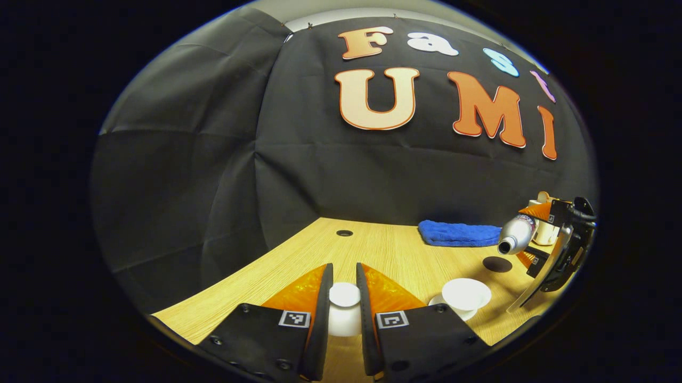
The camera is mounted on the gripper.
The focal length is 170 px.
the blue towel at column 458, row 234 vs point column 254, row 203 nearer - the blue towel at column 458, row 234
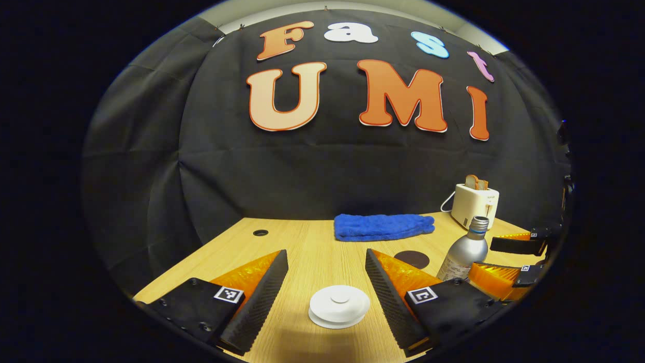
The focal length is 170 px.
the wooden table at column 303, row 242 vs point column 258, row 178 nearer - the wooden table at column 303, row 242
